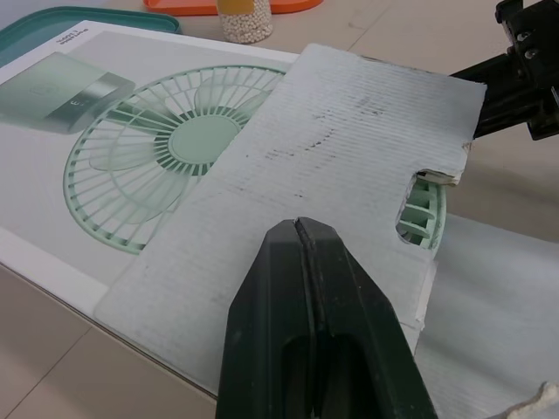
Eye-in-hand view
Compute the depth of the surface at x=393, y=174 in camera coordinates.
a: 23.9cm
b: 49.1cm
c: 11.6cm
c: 11.6cm
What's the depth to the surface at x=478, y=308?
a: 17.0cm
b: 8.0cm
a: 17.0cm
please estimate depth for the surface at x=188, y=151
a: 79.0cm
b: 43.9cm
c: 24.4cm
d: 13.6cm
d: 13.6cm
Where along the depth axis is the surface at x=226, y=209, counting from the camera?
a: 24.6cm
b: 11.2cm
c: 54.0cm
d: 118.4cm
b: 11.2cm
